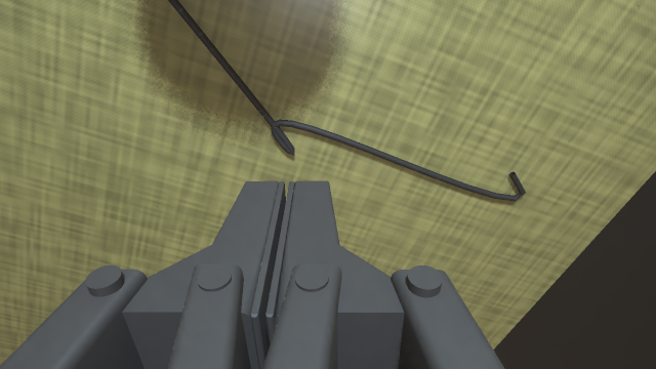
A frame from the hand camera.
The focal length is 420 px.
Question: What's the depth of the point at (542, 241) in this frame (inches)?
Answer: 12.6 inches.

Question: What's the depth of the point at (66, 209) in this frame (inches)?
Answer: 11.8 inches.

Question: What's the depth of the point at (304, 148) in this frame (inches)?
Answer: 10.8 inches.

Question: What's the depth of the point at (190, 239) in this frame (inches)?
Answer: 12.4 inches.

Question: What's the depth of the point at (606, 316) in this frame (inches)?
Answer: 52.2 inches.

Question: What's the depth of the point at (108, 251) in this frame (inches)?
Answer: 12.6 inches.

